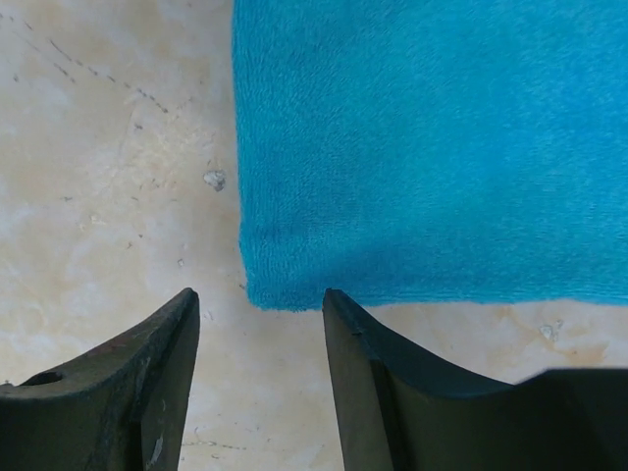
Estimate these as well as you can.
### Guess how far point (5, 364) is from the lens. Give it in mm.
180 mm

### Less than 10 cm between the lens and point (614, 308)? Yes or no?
No

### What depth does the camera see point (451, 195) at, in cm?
17.0 cm

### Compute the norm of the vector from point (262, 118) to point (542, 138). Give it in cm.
10.5 cm

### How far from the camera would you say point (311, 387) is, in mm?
203 mm

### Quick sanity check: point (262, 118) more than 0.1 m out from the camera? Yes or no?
Yes

